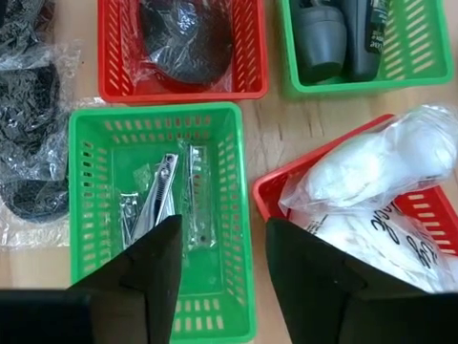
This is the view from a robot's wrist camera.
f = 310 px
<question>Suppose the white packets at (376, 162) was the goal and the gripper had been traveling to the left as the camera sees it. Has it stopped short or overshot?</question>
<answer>Overshot.</answer>
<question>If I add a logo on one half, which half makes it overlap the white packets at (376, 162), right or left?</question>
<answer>Right.</answer>
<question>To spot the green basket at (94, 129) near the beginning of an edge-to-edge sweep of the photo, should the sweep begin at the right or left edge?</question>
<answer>Left.</answer>
